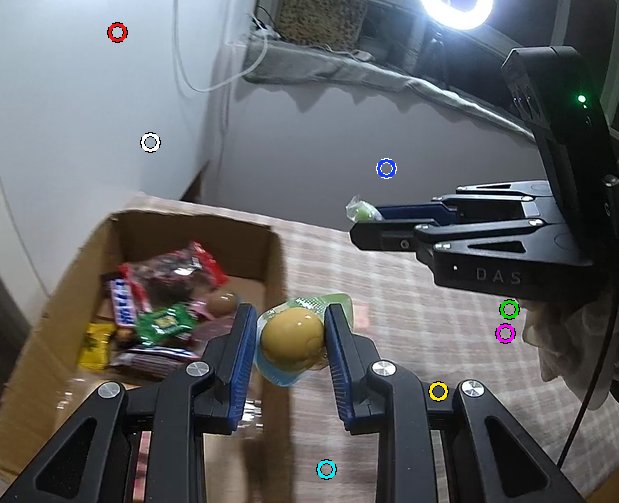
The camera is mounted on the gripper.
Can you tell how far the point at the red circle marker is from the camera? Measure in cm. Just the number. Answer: 20.7
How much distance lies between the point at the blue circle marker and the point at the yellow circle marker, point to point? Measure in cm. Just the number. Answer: 76.6
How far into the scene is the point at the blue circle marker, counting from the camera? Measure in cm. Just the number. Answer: 77.3
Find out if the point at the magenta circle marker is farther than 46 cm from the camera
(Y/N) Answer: N.
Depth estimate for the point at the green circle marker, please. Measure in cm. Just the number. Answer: 34.8
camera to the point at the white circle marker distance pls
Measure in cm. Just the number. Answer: 39.0
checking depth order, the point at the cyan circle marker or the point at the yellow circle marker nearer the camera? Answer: point at the yellow circle marker
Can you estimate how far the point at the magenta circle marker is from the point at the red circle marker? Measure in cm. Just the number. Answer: 58.2
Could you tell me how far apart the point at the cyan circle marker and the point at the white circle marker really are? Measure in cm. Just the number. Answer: 46.6
